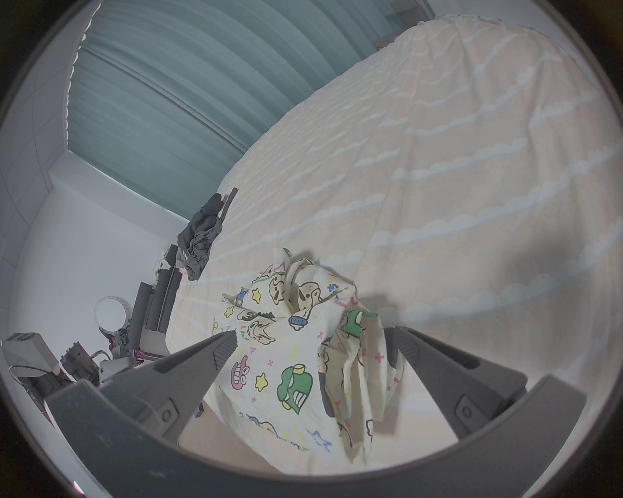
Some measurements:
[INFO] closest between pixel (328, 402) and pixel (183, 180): pixel (328, 402)
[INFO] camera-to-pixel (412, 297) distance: 13.4 cm
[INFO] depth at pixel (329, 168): 30.5 cm
